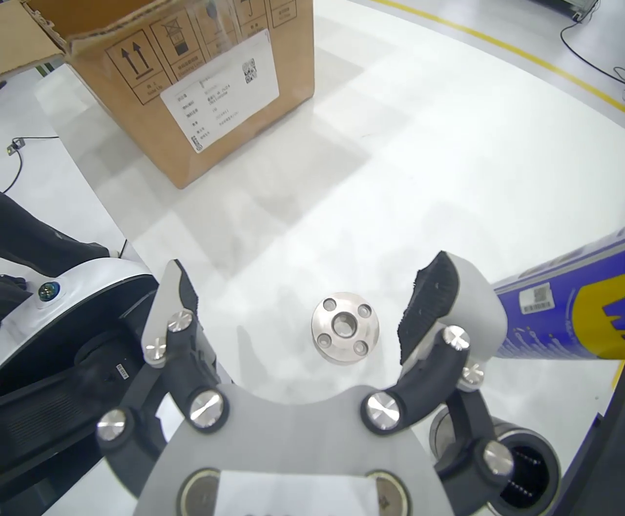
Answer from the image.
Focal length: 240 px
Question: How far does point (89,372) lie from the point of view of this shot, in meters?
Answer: 0.522 m

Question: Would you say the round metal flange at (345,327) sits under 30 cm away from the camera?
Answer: yes

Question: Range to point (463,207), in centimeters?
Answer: 24.6 cm

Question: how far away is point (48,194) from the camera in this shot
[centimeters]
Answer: 115.7 cm

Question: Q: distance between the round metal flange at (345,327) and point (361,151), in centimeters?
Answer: 21.2 cm

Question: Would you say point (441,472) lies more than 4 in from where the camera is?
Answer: no

